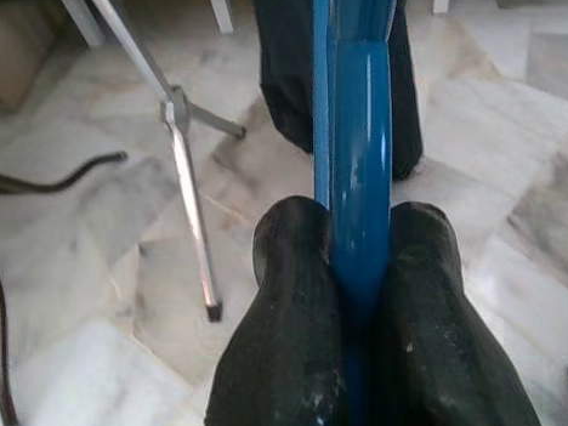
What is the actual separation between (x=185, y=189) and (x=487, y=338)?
0.774 meters

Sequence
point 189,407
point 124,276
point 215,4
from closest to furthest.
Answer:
point 189,407 < point 124,276 < point 215,4

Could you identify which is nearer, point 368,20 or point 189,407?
point 368,20

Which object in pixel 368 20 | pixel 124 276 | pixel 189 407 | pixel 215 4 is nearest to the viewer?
pixel 368 20

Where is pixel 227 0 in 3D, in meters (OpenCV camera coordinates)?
(-0.148, -0.560, 1.300)

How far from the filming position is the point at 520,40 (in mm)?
1192

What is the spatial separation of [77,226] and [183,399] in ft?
1.526

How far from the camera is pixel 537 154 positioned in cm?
97.7

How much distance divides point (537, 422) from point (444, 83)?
3.863 ft

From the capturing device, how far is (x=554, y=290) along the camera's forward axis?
0.806 m

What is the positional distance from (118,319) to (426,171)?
0.670m

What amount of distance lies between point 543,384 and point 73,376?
784 millimetres

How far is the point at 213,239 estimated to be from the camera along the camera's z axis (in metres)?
0.978

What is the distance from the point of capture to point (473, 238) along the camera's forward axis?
88.6cm

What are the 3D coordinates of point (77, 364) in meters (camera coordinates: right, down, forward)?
(-0.367, 0.270, 0.877)

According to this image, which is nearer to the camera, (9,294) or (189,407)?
(189,407)

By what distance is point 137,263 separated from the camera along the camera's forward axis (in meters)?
0.971

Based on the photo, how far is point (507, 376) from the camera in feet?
0.220

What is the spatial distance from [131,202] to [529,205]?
0.816 meters

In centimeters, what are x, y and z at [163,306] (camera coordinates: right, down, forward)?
(-22.2, 17.3, 90.7)

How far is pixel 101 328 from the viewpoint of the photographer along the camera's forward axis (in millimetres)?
906

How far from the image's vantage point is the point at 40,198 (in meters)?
1.127

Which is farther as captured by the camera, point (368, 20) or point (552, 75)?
point (552, 75)
